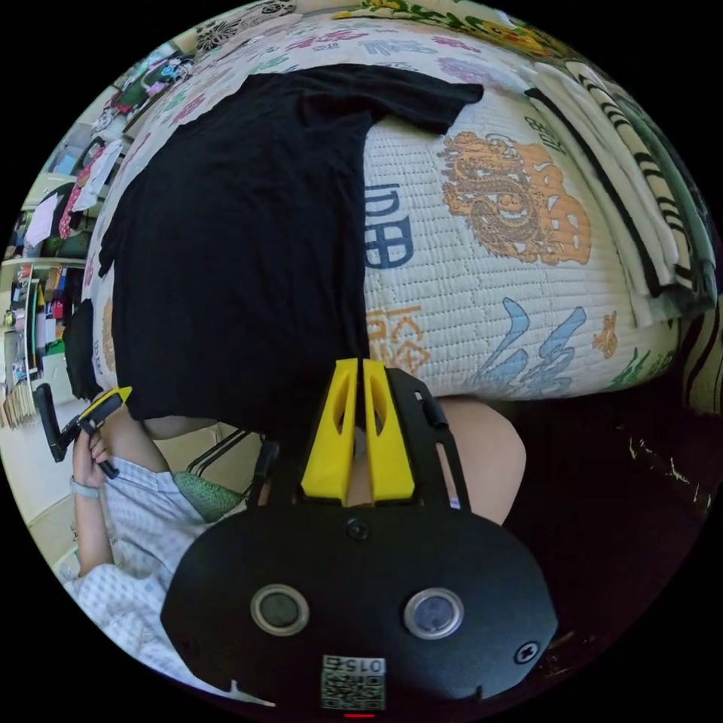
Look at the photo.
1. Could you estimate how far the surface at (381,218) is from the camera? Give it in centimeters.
13.8cm.
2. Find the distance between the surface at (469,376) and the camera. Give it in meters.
0.158m.
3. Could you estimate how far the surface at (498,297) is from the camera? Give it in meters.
0.134m.
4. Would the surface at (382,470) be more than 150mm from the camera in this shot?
No.
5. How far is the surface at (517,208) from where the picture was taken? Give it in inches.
4.7in.
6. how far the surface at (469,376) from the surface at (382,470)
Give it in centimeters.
12.7cm.
